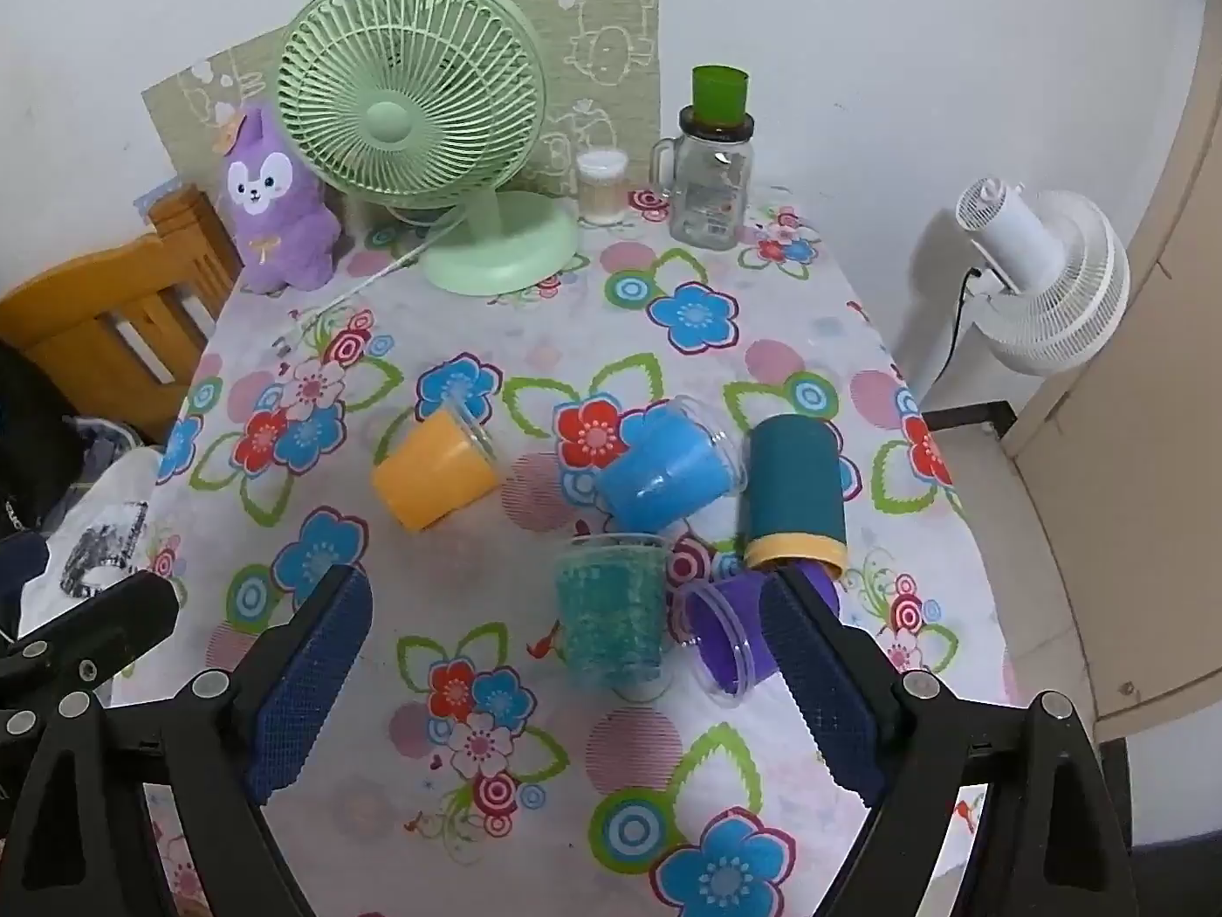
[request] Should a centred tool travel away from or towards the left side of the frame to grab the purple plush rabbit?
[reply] Towards.
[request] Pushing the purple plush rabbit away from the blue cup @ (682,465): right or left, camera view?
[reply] Left.
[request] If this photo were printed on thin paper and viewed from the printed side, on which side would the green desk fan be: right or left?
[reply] Left.
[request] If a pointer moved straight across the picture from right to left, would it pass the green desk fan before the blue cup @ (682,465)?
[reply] No.
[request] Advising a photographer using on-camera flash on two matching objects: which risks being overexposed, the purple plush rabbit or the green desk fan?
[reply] The green desk fan.
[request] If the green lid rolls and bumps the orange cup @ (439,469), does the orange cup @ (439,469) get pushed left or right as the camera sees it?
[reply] Left.
